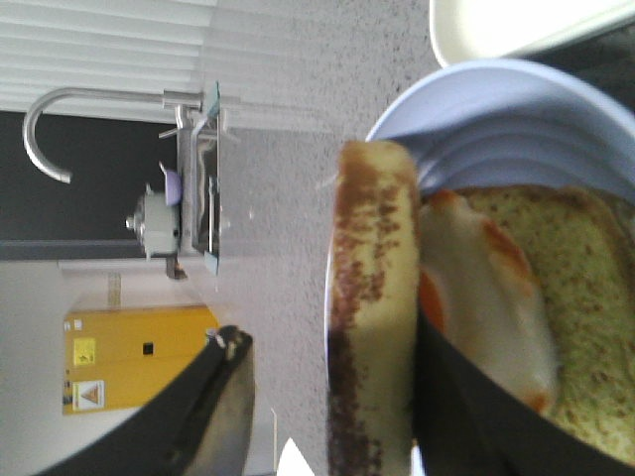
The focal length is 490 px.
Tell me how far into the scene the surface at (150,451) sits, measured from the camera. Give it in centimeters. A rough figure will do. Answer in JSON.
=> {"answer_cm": 7}
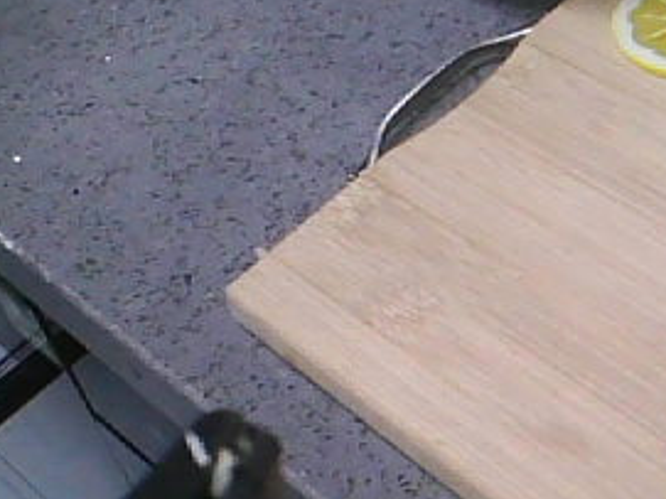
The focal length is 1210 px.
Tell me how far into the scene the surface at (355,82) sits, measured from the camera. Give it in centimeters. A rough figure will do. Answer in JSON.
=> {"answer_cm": 48}
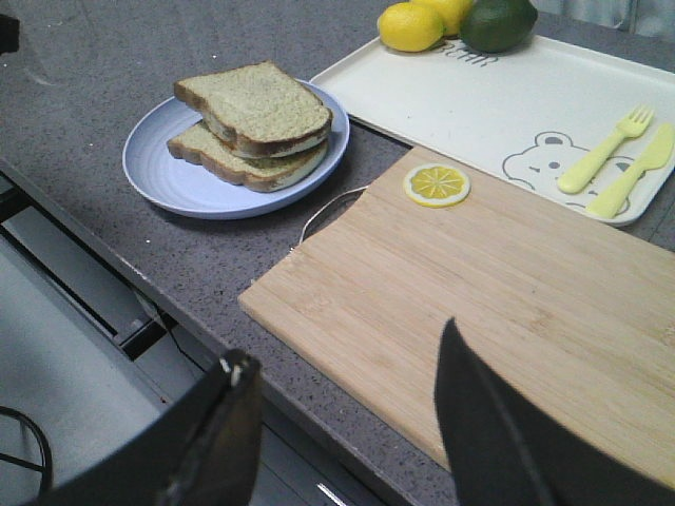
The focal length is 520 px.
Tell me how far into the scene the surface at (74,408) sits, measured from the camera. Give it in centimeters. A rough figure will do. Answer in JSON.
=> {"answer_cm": 131}
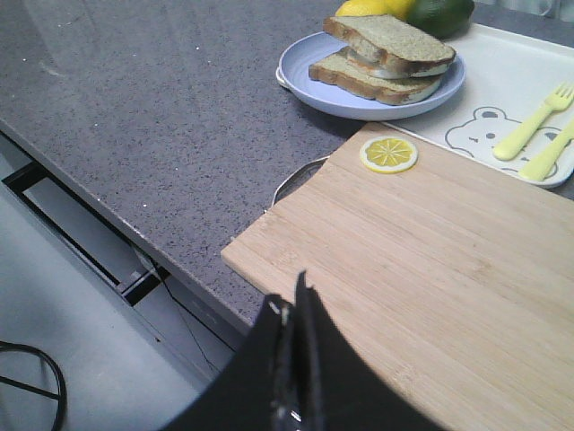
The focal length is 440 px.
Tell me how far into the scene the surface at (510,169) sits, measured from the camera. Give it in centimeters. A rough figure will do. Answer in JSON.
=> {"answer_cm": 45}
